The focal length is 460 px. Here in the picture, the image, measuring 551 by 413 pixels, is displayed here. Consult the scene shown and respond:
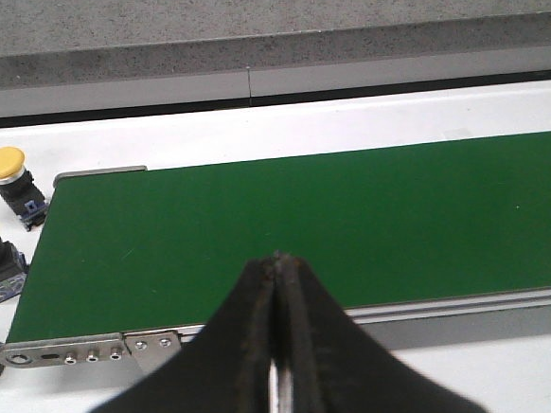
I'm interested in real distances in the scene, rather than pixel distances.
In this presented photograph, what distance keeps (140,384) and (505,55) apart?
0.596 metres

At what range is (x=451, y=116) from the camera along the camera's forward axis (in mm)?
538

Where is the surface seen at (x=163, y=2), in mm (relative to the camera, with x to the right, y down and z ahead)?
(-134, -244, 545)

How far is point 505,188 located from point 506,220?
34mm

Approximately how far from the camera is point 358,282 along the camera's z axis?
32.0 centimetres

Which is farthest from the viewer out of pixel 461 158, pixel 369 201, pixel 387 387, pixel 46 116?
pixel 46 116

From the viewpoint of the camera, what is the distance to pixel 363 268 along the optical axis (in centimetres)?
32.7

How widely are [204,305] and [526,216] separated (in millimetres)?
245

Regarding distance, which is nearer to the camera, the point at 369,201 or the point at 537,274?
the point at 537,274

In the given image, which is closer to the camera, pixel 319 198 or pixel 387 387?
pixel 387 387

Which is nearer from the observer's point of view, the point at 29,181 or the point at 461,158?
the point at 461,158

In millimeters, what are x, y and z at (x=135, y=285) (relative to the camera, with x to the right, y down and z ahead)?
(-97, 55, 326)

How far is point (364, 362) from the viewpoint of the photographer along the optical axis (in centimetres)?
7.1

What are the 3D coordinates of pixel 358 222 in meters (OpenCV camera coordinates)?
(0.063, 0.012, 0.355)

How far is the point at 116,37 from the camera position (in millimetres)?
496

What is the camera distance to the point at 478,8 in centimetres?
51.2

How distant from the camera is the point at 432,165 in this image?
0.392 m

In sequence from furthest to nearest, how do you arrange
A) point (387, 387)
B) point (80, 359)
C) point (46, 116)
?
point (46, 116) > point (80, 359) > point (387, 387)

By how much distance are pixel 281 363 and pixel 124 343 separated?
227mm

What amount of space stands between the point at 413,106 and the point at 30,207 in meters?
0.428

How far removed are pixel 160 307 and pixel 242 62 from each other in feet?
1.005

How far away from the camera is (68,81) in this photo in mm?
514

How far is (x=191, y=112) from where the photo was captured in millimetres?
565
